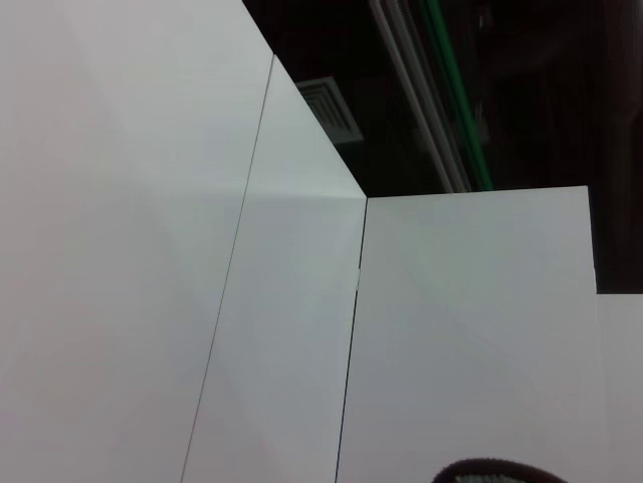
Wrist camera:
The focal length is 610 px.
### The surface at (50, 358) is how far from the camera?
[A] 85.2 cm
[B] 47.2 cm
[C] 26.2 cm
[B]

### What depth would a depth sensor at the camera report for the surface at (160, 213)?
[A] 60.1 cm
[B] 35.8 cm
[A]

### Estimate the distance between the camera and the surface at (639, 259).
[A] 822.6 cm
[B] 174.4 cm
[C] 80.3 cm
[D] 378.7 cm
[D]

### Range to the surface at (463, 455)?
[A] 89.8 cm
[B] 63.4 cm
[A]

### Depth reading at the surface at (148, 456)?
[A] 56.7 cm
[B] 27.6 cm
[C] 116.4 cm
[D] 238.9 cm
[A]

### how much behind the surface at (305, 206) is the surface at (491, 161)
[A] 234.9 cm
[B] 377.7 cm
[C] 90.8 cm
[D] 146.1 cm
[A]

